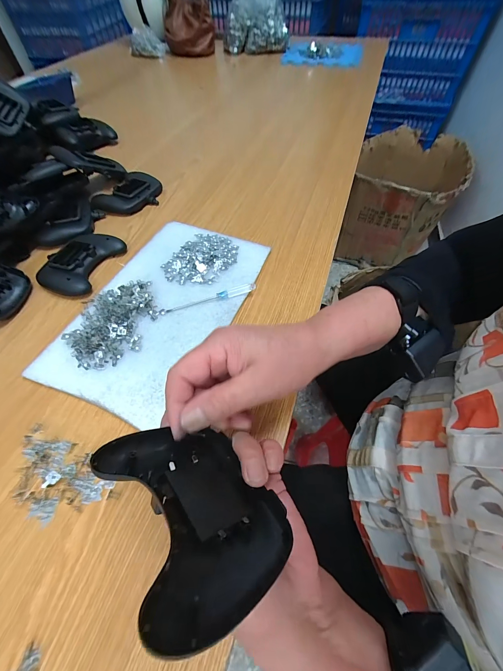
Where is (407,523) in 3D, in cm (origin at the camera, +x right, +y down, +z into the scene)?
(14.2, 17.1, 25.1)

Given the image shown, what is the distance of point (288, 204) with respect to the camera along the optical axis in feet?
1.713

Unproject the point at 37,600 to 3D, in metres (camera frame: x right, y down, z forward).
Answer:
(-0.167, 0.206, 0.215)

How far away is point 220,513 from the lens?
16.6cm

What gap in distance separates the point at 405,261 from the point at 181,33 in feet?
5.342

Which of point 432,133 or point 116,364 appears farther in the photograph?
point 432,133

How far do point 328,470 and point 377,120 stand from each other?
2.014m

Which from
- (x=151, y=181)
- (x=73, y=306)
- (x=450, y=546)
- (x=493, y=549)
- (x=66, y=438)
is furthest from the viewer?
(x=151, y=181)

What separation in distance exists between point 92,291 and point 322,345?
34.4 cm

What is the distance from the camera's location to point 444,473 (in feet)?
0.780

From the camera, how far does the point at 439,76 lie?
1533mm

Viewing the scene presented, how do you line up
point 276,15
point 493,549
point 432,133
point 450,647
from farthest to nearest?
point 432,133
point 276,15
point 493,549
point 450,647

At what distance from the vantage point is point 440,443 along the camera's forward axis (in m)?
0.251

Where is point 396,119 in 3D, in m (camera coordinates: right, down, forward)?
(0.869, -1.296, 1.659)

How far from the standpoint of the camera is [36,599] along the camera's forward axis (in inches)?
8.48

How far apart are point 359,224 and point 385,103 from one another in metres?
0.836

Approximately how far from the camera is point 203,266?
40.8cm

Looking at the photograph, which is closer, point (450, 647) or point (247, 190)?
point (450, 647)

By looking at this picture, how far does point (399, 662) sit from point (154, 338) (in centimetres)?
33.0

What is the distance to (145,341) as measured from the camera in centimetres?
33.4

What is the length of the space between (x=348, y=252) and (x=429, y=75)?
3.502 ft

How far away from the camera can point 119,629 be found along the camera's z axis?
20.3 centimetres

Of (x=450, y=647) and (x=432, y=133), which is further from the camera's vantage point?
(x=432, y=133)
